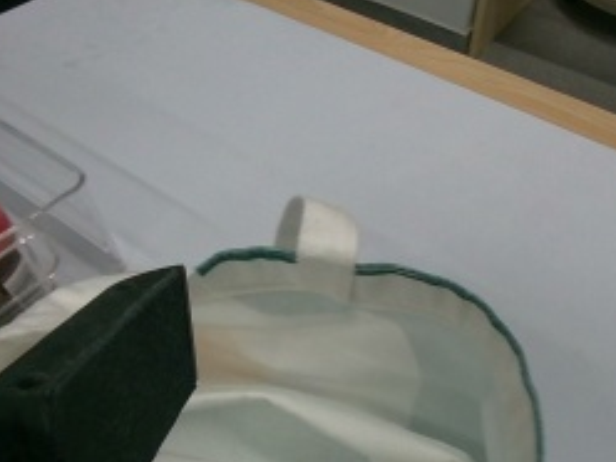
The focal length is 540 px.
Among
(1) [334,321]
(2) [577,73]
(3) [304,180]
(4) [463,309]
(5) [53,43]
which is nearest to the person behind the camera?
(4) [463,309]

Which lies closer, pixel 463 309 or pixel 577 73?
pixel 463 309

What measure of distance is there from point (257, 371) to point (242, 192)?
0.524 feet

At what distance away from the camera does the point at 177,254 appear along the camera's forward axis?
36.3 cm

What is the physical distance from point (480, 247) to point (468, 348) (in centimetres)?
15.0

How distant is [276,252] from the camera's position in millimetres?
221

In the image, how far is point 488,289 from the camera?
0.33 meters

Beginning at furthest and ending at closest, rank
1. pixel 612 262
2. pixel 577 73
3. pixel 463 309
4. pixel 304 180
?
pixel 577 73
pixel 304 180
pixel 612 262
pixel 463 309

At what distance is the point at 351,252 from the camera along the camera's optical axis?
20.9 centimetres

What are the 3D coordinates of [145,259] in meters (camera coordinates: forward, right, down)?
(0.362, -0.102, 0.019)

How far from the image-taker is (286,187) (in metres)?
0.40

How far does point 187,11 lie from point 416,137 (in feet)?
0.94

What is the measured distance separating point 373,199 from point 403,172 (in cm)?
3.8

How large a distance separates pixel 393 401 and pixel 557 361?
11.1 centimetres

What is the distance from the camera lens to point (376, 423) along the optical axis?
21.9 centimetres

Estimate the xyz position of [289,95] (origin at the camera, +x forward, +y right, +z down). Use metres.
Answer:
(0.473, -0.014, -0.115)

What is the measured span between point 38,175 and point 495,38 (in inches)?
60.49

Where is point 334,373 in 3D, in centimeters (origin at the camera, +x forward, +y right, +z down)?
(26.5, 1.3, 7.1)

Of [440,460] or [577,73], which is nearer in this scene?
[440,460]

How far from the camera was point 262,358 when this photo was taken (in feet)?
0.89

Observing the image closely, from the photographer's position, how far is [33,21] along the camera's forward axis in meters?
0.56

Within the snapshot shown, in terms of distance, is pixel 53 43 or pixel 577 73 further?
pixel 577 73

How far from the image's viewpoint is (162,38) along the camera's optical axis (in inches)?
21.12
